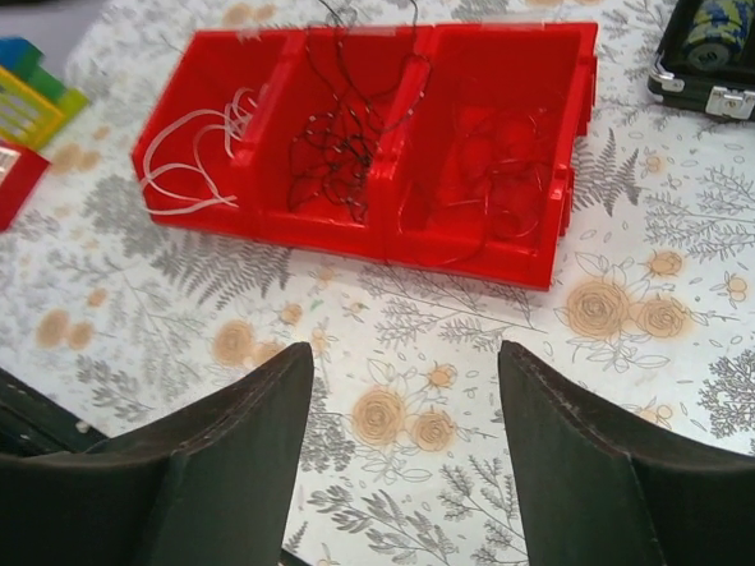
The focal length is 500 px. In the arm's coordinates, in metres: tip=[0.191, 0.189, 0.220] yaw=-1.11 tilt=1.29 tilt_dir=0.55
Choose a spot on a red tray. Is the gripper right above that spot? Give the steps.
Red tray: pixel (520, 77)
Where the gripper would land: (501, 437)
Gap right in the image ≈ 0.039 m
Gap up in the image ≈ 0.263 m
Image right, in the arm's axes = (cos(yaw), sin(yaw)) = (cos(-1.11), sin(-1.11)) = (0.445, -0.896)
Image up, in the arm's axes = (-sin(yaw), cos(yaw)) = (0.896, 0.445)
Move = gap right * image right + gap up * image up = 0.039 * (0.445, -0.896) + 0.263 * (0.896, 0.445) = (0.253, 0.082) m
Goal = tip + move = (0.191, 0.189) + (0.253, 0.082) = (0.444, 0.271) m
Length of the move = sqrt(0.253^2 + 0.082^2) = 0.266 m
Lined up (within 0.02 m)? 0.266 >= 0.02, so no
